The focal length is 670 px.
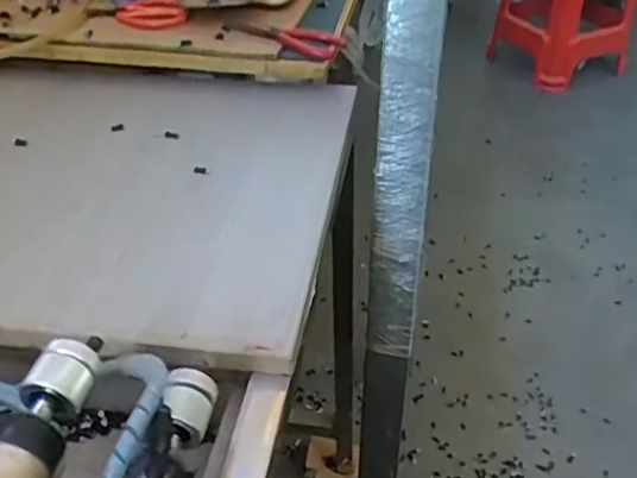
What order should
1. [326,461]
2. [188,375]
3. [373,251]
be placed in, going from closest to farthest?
1. [188,375]
2. [373,251]
3. [326,461]

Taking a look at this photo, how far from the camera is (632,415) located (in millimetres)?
1232

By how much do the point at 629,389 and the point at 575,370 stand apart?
10.4 cm

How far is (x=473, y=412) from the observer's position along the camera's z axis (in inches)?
48.56

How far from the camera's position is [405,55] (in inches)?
22.56

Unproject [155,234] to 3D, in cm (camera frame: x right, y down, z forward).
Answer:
(-12.5, -0.3, 51.0)

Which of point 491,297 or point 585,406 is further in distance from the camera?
point 491,297

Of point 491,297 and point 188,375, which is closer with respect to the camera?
point 188,375

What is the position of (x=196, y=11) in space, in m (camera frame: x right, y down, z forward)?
(-0.132, -0.247, 0.725)

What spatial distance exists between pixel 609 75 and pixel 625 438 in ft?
3.582

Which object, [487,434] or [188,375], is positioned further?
[487,434]

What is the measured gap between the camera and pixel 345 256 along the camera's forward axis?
80.1 centimetres

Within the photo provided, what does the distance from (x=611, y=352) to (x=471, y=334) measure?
0.272 meters

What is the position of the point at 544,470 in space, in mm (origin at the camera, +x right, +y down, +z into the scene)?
(382, 390, 1124)

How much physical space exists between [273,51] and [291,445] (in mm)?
756

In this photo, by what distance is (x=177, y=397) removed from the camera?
0.352 meters

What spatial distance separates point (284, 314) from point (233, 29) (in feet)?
1.240

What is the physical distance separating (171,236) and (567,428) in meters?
0.943

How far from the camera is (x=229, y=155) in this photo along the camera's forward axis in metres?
0.569

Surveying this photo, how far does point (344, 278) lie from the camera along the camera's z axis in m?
0.835

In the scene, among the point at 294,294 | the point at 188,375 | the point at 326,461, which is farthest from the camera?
the point at 326,461

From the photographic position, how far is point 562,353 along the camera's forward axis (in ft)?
4.322

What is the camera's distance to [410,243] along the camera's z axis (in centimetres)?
65.6
